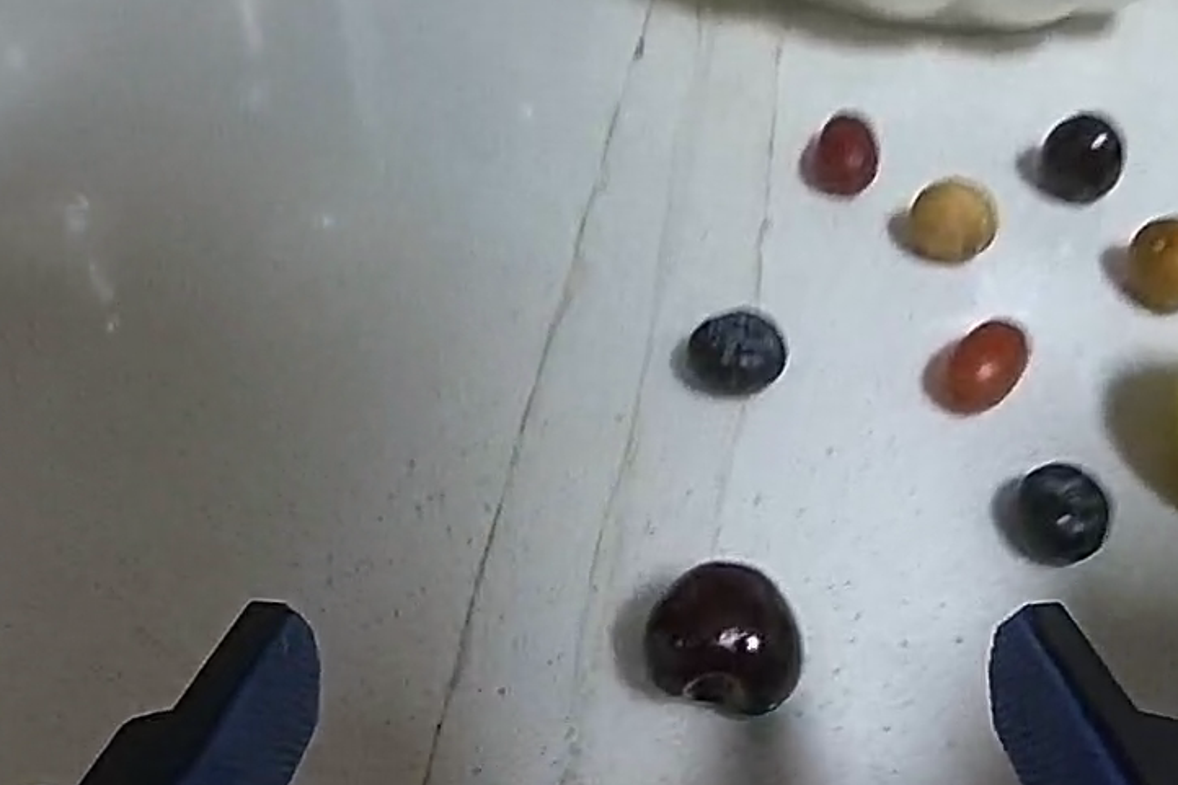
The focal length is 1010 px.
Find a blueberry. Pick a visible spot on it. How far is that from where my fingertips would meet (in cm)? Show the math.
Where the fingertips would meet: pixel (650, 605), depth ≈ 13.1 cm
Blueberry: pixel (731, 351), depth ≈ 22.7 cm
Ahead = object depth - fingertip depth = 22.7 - 13.1 = 9.6 cm
Right of the fingertips ≈ 1.8 cm
Down from the fingertips ≈ -3.3 cm
Straight-line distance = √(ahead² + right² + down²) = √(9.6² + 1.8² + (-3.3)²) = 10.3 cm
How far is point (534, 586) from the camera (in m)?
0.198
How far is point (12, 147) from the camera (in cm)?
31.1
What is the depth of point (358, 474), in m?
0.217
